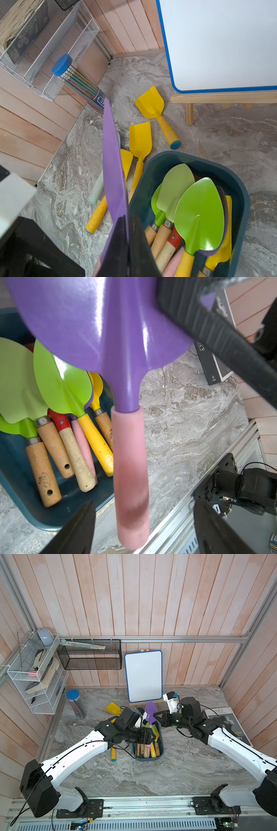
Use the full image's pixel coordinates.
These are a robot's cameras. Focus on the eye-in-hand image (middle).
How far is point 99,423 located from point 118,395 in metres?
0.189

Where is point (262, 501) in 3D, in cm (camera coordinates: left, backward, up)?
(-25.9, -30.8, -16.7)

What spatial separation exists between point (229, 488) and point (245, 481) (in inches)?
1.90

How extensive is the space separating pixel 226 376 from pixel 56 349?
47.4cm

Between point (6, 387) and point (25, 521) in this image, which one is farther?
point (25, 521)

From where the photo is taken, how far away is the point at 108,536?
10.71 inches

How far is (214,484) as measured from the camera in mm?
408

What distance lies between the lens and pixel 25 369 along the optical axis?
206 mm

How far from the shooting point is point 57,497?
0.208 meters

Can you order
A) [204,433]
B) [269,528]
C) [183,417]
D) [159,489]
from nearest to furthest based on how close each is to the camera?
[159,489] → [183,417] → [204,433] → [269,528]

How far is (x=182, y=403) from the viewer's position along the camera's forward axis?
0.394 m

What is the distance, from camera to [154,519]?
32.2 centimetres

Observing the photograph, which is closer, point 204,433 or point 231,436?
point 204,433

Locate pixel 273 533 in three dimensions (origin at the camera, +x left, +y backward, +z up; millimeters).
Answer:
(-528, -571, -430)

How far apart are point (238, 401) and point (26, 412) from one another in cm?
60.5

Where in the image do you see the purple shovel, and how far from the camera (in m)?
(95, 325), 0.061 m

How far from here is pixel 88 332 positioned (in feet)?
0.206

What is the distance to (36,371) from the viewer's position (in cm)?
19.6
